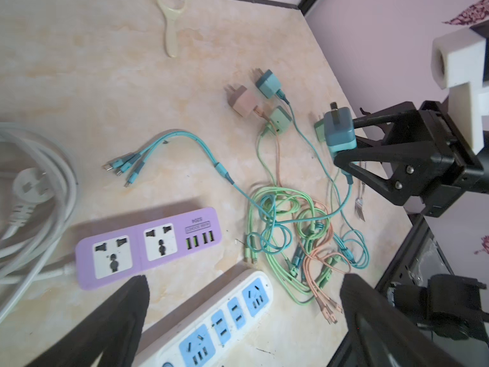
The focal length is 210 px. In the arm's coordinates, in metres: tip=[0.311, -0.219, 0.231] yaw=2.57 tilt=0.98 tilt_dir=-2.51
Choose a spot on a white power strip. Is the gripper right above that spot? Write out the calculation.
White power strip: pixel (193, 345)
Where the gripper would land: (160, 276)
Offset right in the picture ~ 0.041 m
Offset up in the picture ~ -0.065 m
Picture right, in the arm's axes = (cos(yaw), sin(yaw)) = (cos(2.57), sin(2.57)) = (-0.841, 0.541)
Picture up, in the arm's axes = (-sin(yaw), cos(yaw)) = (-0.541, -0.841)
Move = offset right * picture right + offset up * picture up = 0.041 * (-0.841, 0.541) + (-0.065) * (-0.541, -0.841) = (0.001, 0.077) m
New position = tip + move = (0.311, -0.219) + (0.001, 0.077) = (0.312, -0.142) m
Length of the move = sqrt(0.001**2 + 0.077**2) = 0.077 m
Lined up (within 0.02 m)? 0.077 >= 0.02, so no
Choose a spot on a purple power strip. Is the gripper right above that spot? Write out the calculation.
Purple power strip: pixel (115, 254)
Where the gripper would land: (160, 276)
Offset right in the picture ~ -0.054 m
Offset up in the picture ~ 0.023 m
Picture right, in the arm's axes = (cos(yaw), sin(yaw)) = (cos(2.57), sin(2.57)) = (-0.841, 0.541)
Picture up, in the arm's axes = (-sin(yaw), cos(yaw)) = (-0.541, -0.841)
Move = offset right * picture right + offset up * picture up = -0.054 * (-0.841, 0.541) + 0.023 * (-0.541, -0.841) = (0.033, -0.049) m
New position = tip + move = (0.311, -0.219) + (0.033, -0.049) = (0.344, -0.268) m
Length of the move = sqrt(0.033**2 + (-0.049)**2) = 0.059 m
Lined up (within 0.02 m)? 0.059 >= 0.02, so no
